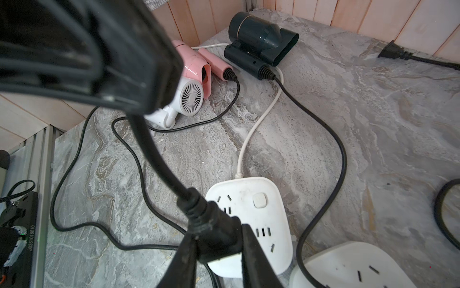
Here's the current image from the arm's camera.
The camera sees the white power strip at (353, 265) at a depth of six inches.
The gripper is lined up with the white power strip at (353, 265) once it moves five inches right and three inches down.
